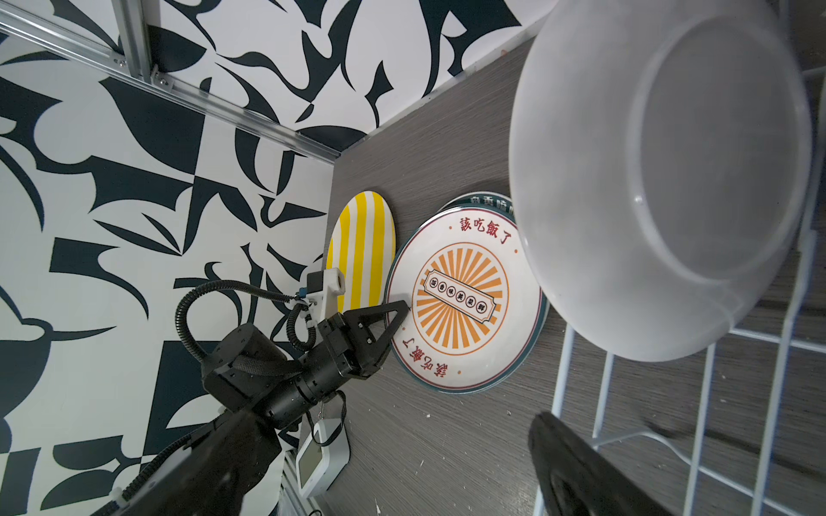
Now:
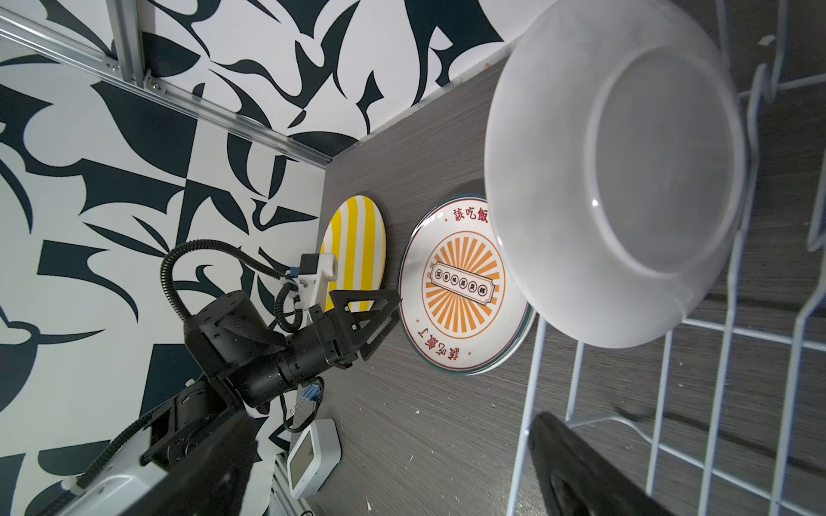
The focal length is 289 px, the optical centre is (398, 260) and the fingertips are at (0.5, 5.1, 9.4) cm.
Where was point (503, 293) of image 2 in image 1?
[506, 311]
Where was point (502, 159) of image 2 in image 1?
[529, 149]
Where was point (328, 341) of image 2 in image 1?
[339, 354]
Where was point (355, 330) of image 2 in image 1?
[371, 343]
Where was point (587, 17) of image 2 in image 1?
out of view
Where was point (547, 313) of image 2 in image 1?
[576, 321]
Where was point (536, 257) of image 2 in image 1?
[565, 260]
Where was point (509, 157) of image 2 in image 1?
[536, 147]
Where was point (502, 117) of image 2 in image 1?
[530, 101]
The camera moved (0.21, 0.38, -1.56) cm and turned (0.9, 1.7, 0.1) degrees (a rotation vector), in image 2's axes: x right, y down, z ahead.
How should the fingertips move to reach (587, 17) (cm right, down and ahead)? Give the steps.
In image 1: out of view, so can't triangulate
Estimated depth ≈ 13.5 cm
Right of the camera ≈ 8.9 cm
Down from the camera ≈ -10.6 cm
Offset = (right, down, depth) − fingertips = (8.9, -10.6, 13.5) − (0.5, 5.1, 9.4) = (8.4, -15.7, 4.1) cm
Between the fingers? no
